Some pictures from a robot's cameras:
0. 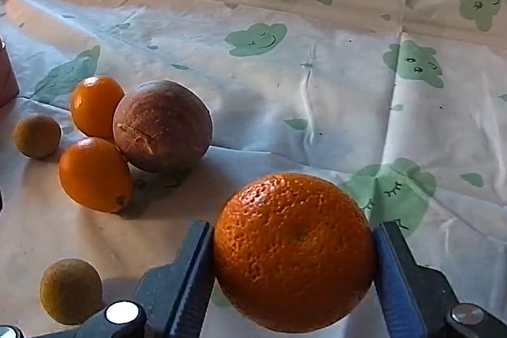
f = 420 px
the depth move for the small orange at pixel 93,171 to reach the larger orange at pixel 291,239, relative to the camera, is closer
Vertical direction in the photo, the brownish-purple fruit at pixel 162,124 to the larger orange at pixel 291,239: down.
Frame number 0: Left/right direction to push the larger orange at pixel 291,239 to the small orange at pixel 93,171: left.
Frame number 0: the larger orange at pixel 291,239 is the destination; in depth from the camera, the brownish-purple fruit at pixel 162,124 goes closer
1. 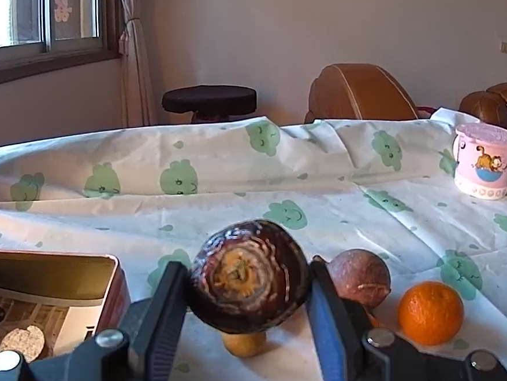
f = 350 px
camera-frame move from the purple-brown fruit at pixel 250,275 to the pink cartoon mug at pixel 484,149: 12 inches right, 3 inches up and 11 inches forward
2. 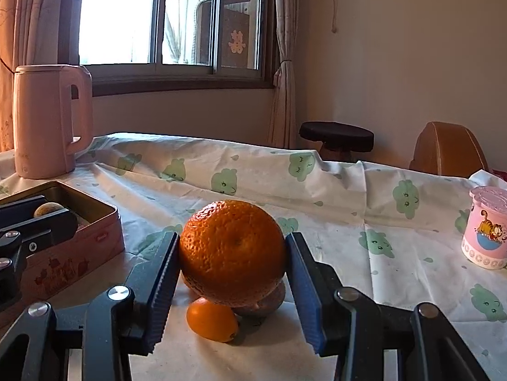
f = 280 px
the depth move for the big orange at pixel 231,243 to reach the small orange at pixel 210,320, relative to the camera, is farther
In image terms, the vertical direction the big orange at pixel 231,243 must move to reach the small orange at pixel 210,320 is down.
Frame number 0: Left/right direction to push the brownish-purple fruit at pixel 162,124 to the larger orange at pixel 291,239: right.
